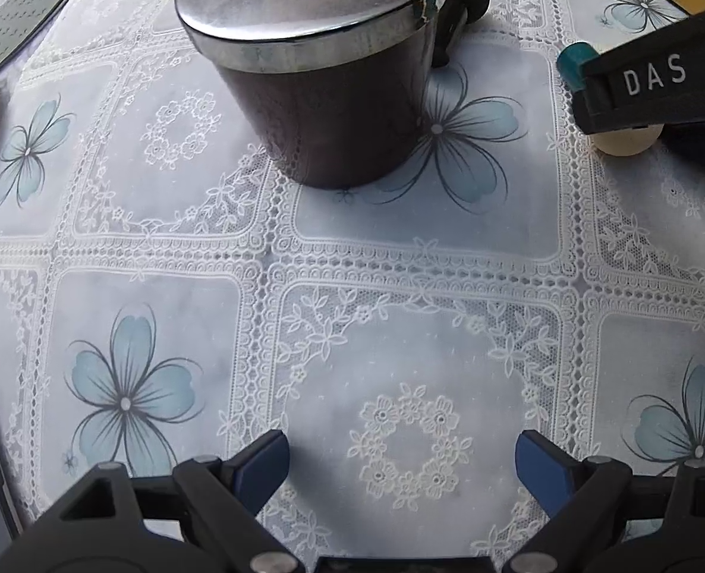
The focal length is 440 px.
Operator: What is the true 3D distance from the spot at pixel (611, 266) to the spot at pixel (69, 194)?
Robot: Around 27.5 cm, point to point.
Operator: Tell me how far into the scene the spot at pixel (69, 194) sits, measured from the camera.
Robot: I'd say 20.9 cm.
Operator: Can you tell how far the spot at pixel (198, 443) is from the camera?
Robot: The depth is 16.8 cm.
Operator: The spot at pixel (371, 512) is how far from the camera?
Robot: Its depth is about 15.4 cm.
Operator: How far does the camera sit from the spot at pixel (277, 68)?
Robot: 10.5 cm from the camera.
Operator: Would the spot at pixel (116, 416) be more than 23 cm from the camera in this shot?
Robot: no
